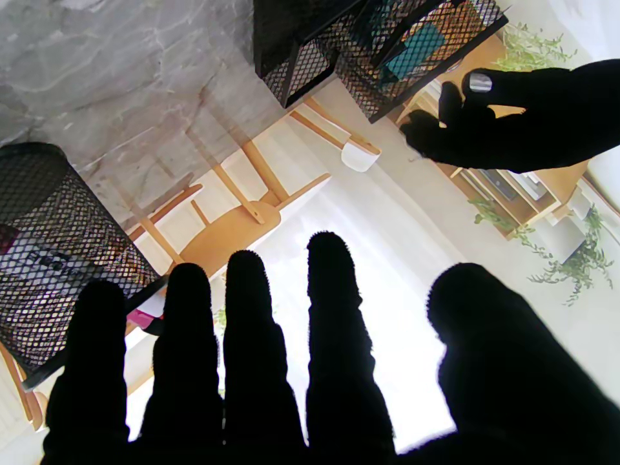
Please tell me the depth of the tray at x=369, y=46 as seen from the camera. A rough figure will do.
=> 24 cm from the camera.
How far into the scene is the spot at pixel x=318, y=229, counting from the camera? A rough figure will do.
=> Roughly 48 cm from the viewpoint.
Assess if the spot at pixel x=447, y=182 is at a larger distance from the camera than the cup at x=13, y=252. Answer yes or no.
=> Yes
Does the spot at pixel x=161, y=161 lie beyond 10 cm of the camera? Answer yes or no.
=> Yes
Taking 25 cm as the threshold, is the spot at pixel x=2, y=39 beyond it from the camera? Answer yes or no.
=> No
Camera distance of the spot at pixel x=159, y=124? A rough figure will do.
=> Maybe 25 cm.
